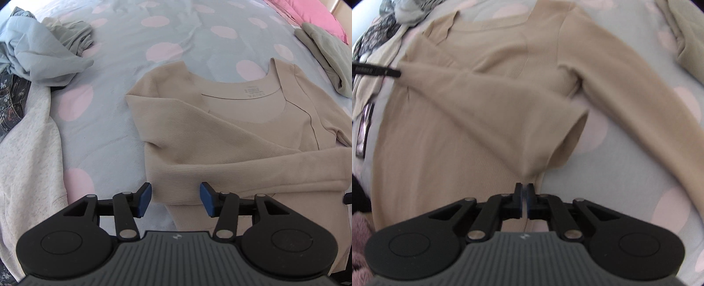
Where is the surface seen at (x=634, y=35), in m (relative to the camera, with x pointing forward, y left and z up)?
(0.188, -0.191, 0.200)

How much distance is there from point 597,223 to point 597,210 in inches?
0.66

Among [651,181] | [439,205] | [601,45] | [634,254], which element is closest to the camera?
[634,254]

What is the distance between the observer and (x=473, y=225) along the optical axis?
2.50 inches

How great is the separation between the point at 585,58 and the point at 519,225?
218mm

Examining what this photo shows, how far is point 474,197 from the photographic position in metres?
0.19

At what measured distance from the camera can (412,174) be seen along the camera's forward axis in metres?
0.21

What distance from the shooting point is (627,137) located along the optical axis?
0.17 meters

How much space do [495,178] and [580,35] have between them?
22.3 cm

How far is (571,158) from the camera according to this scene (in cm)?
17.5

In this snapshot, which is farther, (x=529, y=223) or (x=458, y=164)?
(x=458, y=164)

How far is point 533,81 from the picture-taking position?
19.9cm

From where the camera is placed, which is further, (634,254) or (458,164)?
(458,164)

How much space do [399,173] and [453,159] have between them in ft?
0.43

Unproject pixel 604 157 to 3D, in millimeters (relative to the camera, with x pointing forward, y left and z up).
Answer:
(168, -87, -10)

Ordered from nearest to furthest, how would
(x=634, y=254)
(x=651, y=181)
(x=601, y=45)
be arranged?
(x=634, y=254)
(x=651, y=181)
(x=601, y=45)

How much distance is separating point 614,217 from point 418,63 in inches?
13.67

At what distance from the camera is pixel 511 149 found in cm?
16.8

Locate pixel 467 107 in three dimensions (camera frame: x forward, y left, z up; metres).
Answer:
(0.188, 0.072, 0.050)

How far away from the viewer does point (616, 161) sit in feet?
0.54

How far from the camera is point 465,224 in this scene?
0.07m

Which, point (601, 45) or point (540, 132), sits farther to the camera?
point (601, 45)

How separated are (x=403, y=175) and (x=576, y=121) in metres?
0.27
